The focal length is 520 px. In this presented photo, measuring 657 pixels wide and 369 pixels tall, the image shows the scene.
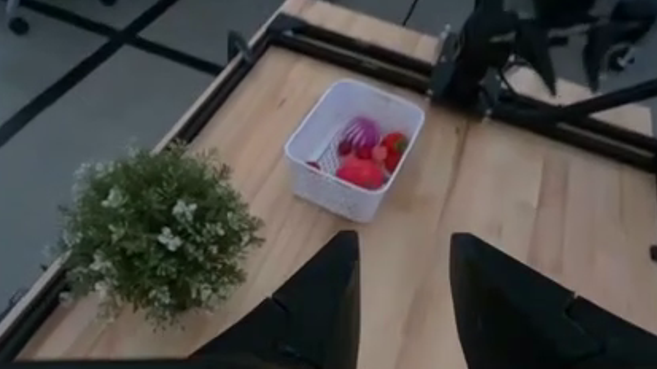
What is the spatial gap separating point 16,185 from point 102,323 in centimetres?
131.4

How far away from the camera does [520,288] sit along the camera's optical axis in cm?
7.7

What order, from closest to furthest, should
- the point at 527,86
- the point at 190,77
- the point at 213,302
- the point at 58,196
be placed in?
1. the point at 213,302
2. the point at 527,86
3. the point at 58,196
4. the point at 190,77

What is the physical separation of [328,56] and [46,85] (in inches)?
58.82

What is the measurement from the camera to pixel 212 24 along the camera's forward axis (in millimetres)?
2357

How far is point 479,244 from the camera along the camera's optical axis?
9.9 cm

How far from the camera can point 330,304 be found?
0.07 metres

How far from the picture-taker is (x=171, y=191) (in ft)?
1.59

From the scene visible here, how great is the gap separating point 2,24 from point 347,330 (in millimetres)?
2580

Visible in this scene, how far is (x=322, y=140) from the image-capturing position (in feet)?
2.62

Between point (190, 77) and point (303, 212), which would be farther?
point (190, 77)

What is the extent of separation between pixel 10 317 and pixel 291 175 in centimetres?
35.9

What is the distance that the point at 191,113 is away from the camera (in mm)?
802

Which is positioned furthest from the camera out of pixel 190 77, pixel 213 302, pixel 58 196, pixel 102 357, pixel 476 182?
pixel 190 77

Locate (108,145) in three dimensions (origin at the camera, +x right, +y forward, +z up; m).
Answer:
(-0.760, 1.828, 0.136)

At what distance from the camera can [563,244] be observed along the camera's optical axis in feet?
2.44

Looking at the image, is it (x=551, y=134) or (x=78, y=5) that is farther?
(x=78, y=5)

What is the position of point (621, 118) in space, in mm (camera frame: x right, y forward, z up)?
(548, 927, 123)

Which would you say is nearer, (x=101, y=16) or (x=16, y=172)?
(x=16, y=172)

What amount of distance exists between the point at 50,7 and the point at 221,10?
0.73 m

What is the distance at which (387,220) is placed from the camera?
2.422 ft

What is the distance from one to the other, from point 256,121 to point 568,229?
51.3 cm

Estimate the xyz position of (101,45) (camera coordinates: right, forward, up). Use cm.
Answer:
(-94.0, 216.6, 57.8)
